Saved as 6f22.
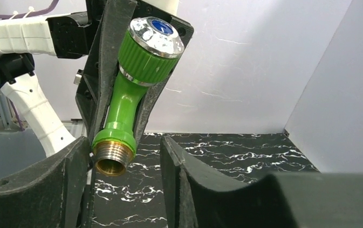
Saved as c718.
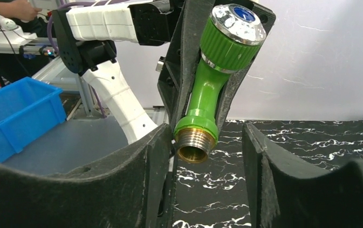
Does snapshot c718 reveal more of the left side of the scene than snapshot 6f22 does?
Yes.

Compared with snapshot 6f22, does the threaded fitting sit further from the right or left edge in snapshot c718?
Left.

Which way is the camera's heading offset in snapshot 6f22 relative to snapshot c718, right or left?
Right.

